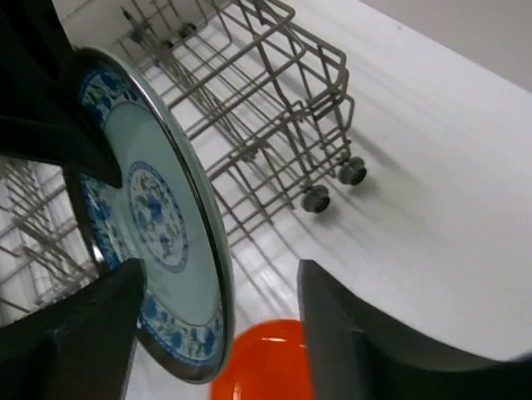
The depth at the orange plate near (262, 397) is 0.443 m.
I need to move sideways to line up with the orange plate, and the move is 0.030 m to the right.
